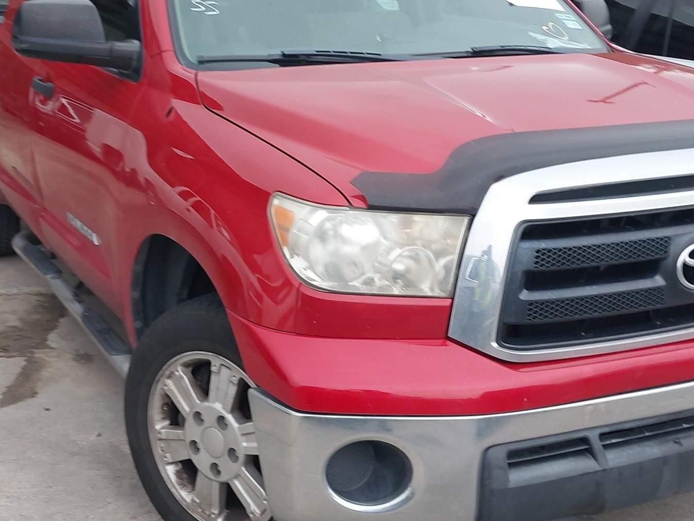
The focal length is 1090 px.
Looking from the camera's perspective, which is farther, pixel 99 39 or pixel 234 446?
pixel 99 39

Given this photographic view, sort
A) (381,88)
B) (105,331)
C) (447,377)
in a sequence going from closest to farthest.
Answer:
(447,377)
(381,88)
(105,331)

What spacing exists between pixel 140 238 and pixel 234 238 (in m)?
0.66

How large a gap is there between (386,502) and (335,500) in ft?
0.40

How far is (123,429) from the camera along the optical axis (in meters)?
4.10

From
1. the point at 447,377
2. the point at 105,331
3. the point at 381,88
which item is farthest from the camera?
the point at 105,331

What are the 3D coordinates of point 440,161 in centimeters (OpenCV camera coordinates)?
(23, -24, 264)

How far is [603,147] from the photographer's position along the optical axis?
8.80 ft

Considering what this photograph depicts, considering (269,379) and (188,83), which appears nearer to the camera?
(269,379)

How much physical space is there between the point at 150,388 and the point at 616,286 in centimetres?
135

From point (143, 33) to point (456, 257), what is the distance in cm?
154

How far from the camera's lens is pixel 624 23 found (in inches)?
281

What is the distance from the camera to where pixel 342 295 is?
8.42 ft

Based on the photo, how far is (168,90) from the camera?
129 inches

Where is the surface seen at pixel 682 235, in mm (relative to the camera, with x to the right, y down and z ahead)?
(818, -63, 2694)

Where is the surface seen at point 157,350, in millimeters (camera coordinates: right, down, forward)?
(-540, 254, 3092)

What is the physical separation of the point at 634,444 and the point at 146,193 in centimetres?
154

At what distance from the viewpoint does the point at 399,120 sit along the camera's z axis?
2863 millimetres

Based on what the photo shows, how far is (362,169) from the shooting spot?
2642 mm

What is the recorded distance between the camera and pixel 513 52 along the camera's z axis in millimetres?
3757

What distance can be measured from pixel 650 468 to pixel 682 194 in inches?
26.2

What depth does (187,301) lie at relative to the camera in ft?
10.4
